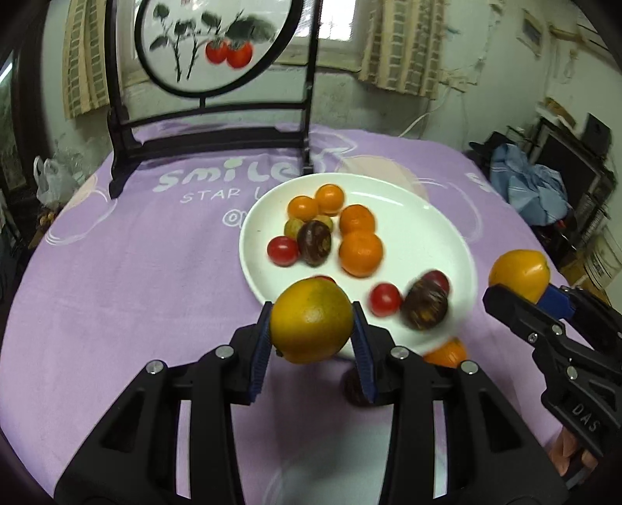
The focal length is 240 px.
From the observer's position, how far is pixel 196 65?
0.257 meters

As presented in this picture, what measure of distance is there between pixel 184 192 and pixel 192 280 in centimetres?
15.8

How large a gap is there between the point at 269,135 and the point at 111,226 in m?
0.289

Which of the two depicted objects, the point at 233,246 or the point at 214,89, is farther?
the point at 214,89

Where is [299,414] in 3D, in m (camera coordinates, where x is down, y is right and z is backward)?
(0.126, -0.008, -0.148)

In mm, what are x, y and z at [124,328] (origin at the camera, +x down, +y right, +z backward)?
(77, -178, -167)

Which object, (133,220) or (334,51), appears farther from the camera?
(334,51)

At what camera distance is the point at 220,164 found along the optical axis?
0.366 meters

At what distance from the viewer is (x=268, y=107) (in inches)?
12.95

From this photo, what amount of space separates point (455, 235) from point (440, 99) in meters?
1.024

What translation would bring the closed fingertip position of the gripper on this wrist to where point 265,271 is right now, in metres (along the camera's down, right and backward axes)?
(-0.012, -0.042, -0.093)

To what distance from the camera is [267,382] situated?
0.532 feet

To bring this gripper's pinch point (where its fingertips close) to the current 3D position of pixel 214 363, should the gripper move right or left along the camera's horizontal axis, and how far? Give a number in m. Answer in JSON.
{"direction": "left", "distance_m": 0.033}

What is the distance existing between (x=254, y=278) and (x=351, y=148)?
1.155 ft

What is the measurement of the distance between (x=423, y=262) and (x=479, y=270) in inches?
3.56

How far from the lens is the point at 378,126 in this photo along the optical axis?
0.982 meters

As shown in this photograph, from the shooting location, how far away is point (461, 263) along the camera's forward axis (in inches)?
9.36

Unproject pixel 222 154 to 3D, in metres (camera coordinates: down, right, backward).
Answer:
(-0.168, -0.159, -0.390)

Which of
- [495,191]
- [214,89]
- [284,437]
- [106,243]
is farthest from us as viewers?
[495,191]

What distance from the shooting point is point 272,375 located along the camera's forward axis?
16.7cm

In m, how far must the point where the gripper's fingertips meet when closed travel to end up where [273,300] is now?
0.070

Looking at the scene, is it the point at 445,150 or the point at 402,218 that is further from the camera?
the point at 445,150

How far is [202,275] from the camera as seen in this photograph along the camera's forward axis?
0.725 feet

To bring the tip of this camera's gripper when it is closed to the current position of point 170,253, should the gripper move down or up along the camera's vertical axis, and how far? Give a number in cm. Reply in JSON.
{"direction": "up", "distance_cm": 2.7}

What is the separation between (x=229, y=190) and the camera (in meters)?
0.311

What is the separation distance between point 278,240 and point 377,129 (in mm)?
1001

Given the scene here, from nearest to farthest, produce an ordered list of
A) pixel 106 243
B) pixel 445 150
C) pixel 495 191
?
1. pixel 106 243
2. pixel 495 191
3. pixel 445 150
